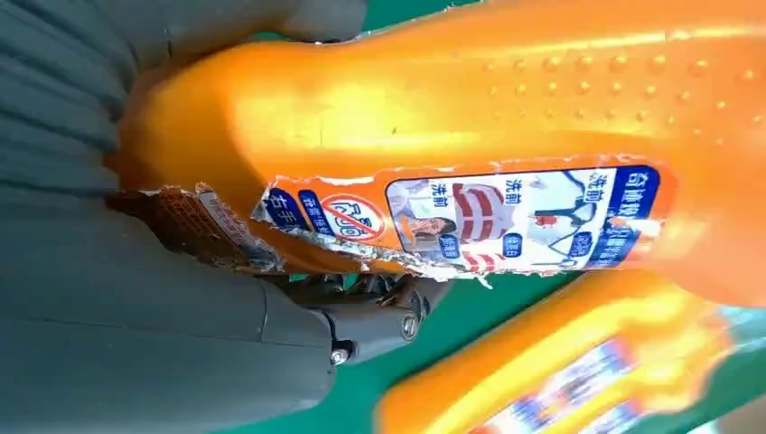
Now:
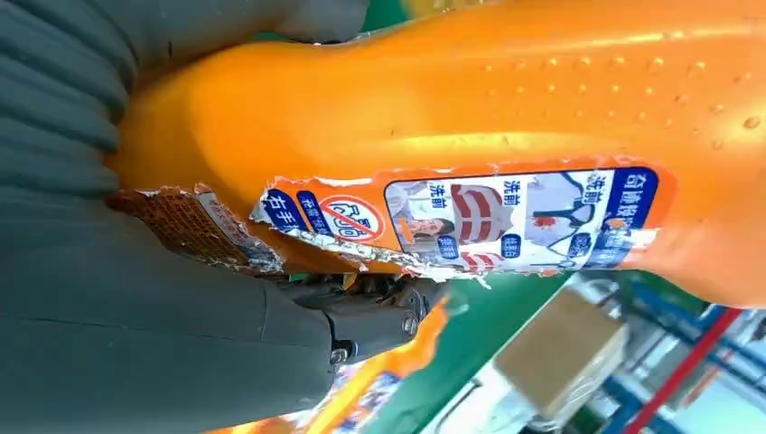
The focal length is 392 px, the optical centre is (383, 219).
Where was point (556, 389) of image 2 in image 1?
out of view
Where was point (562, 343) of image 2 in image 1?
out of view
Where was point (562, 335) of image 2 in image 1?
out of view
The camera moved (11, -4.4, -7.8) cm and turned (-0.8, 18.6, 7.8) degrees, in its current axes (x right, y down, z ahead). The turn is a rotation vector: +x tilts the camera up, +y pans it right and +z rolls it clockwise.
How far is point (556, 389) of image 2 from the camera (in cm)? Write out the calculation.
Same point in image 1: out of view, so can't triangulate
Estimated depth ≈ 67.3 cm
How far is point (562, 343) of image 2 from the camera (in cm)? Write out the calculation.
Same point in image 1: out of view, so can't triangulate
Estimated depth ≈ 70.3 cm
